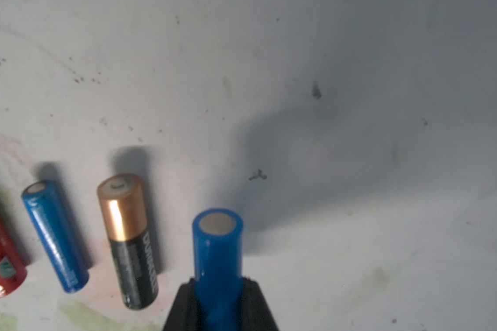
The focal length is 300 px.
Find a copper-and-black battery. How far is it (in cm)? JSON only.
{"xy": [118, 191], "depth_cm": 9.4}
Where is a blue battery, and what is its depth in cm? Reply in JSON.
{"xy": [42, 202], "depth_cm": 10.0}
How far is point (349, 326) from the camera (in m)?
0.13
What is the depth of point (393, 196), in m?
0.10
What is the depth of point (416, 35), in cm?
8.0
